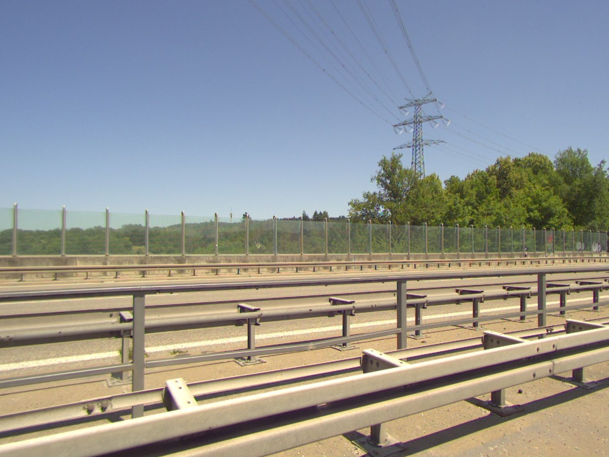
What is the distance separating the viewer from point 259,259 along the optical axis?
25.4 meters

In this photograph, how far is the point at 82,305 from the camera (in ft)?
32.8

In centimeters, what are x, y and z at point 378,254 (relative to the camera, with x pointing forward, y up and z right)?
(3049, -193, 574)

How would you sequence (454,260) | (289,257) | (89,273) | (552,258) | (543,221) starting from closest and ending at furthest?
1. (89,273)
2. (289,257)
3. (454,260)
4. (552,258)
5. (543,221)

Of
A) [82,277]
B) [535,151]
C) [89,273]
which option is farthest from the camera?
[535,151]

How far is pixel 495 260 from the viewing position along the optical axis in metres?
36.6

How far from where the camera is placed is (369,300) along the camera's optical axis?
549cm

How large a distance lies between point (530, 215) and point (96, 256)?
47.3 m

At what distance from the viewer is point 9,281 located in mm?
17509

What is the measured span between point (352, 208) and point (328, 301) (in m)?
61.8

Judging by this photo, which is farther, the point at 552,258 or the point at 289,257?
the point at 552,258

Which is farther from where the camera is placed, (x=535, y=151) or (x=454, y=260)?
(x=535, y=151)

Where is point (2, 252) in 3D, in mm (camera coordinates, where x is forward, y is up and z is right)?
(18893, -1123, -14451)

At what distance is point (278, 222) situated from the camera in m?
26.3

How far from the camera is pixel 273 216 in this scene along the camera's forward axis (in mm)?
26102

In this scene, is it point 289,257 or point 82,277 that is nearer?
point 82,277

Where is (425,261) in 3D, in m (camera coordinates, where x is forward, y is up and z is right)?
(31.90, -2.60, 9.76)

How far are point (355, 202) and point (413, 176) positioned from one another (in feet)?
32.1

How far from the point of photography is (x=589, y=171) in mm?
49628

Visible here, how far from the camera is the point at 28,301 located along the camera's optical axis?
421 inches

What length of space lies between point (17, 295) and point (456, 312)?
12818 mm

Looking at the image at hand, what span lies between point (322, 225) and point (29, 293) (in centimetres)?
1883

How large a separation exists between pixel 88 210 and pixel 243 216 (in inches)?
345
